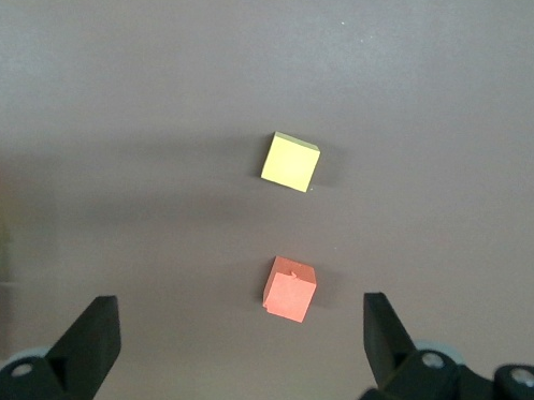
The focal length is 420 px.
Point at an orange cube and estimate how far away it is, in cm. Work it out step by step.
Pixel: (290, 289)
Opposite edges: (281, 315), (298, 262)
Size in the image = √((298 - 281)² + (315 - 262)²) = 56 px
Actual size ≈ 7.7 cm
Depth = focal length × actual size / size in the image = 420 × 7.7 / 56 = 57.8 cm
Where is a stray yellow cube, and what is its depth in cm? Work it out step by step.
Pixel: (292, 158)
Opposite edges: (268, 154), (314, 169)
Size in the image = √((314 - 268)² + (169 - 154)²) = 48 px
Actual size ≈ 6.3 cm
Depth = focal length × actual size / size in the image = 420 × 6.3 / 48 = 55.1 cm
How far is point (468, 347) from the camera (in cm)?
64.3
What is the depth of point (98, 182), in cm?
61.7
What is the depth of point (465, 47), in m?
0.571
